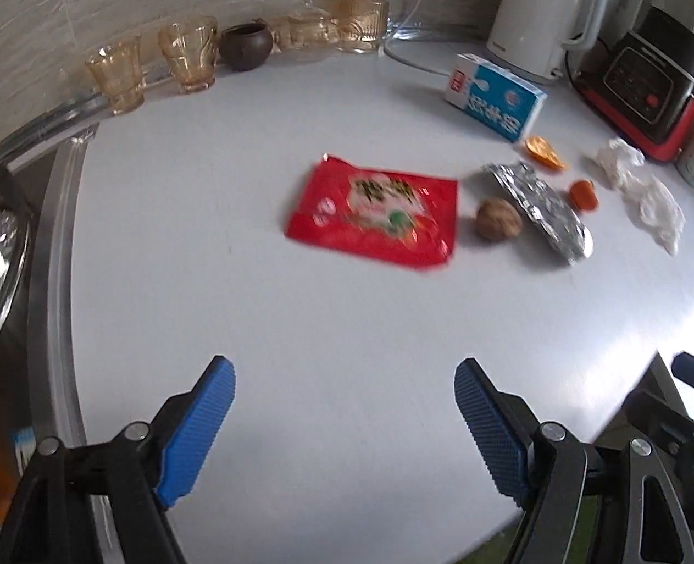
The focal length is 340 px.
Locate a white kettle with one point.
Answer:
[542,12]

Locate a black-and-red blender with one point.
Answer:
(658, 70)

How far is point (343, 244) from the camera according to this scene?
228 mm

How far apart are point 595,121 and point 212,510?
27.14 inches

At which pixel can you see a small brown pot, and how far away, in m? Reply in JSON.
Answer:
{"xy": [245, 47], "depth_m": 0.339}

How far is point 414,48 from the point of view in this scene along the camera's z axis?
0.457m

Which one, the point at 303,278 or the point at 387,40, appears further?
the point at 387,40

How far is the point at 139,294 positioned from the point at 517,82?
0.401 metres

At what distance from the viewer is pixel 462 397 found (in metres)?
0.107

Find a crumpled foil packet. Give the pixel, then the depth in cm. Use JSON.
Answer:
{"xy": [542, 208], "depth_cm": 26.6}

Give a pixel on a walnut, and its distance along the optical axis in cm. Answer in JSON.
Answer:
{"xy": [498, 219], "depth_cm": 22.6}

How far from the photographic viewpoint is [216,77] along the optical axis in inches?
14.48

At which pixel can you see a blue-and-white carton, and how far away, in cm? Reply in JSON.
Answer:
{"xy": [495, 95], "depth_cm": 30.3}

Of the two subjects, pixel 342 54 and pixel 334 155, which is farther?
pixel 342 54

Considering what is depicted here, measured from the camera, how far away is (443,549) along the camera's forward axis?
134 millimetres

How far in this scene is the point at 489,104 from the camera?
31.5 centimetres

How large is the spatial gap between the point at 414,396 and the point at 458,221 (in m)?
0.141

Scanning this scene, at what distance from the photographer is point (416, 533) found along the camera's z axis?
14.0cm

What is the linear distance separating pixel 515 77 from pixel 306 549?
446mm

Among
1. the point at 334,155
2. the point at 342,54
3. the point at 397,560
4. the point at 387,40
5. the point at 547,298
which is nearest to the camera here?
the point at 397,560

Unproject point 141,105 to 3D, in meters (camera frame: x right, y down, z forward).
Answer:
(-0.265, -0.228, 0.333)

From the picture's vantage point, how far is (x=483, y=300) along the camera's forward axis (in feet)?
0.708

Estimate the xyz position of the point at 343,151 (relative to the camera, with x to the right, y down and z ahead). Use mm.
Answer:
(-3, -116, 286)
